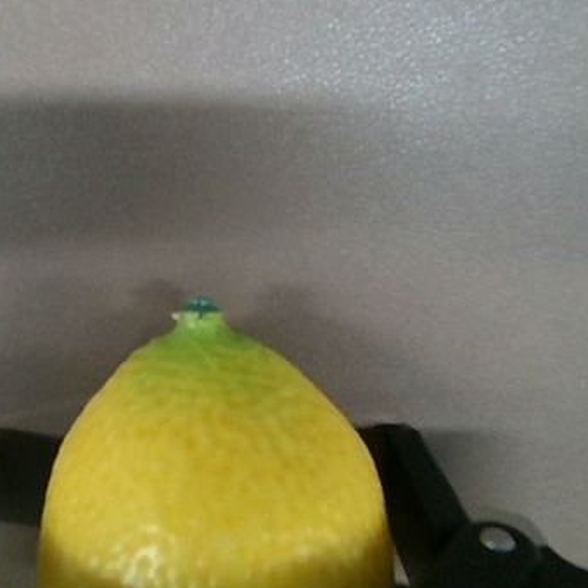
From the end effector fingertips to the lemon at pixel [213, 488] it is 0.067 metres.
